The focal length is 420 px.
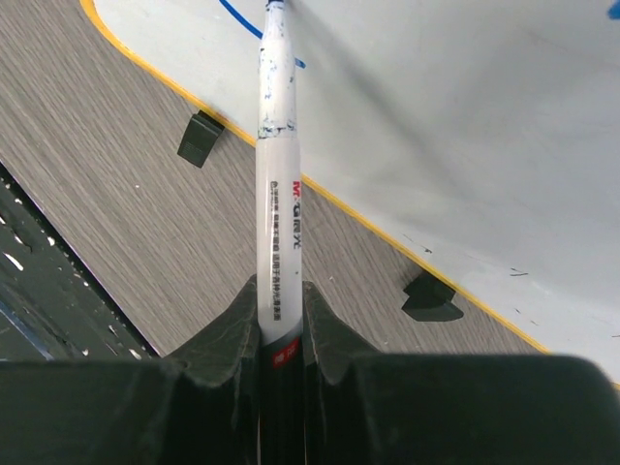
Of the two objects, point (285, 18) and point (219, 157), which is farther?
point (219, 157)

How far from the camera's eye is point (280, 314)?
93 millimetres

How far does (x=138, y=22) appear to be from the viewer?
0.160 meters

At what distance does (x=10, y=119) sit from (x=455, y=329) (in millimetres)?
268

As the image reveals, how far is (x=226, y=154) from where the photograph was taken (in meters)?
0.209

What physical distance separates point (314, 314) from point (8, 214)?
0.209m

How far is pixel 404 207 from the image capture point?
0.554 feet

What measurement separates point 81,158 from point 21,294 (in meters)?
0.102

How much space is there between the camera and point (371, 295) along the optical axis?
0.796ft

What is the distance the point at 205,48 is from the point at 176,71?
3.1 centimetres

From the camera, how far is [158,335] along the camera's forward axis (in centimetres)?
25.8

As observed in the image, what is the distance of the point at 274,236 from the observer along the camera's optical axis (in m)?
0.091

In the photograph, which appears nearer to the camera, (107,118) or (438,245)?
(438,245)

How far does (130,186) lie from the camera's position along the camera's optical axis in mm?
217

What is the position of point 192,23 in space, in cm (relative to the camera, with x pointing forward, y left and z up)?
(14.3, 4.1, 7.2)

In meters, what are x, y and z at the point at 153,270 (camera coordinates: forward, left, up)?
(0.239, 0.091, -0.022)

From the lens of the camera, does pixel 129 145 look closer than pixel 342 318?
Yes

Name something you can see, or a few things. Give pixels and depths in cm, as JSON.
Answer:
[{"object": "marker", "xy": [278, 194], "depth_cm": 9.1}]
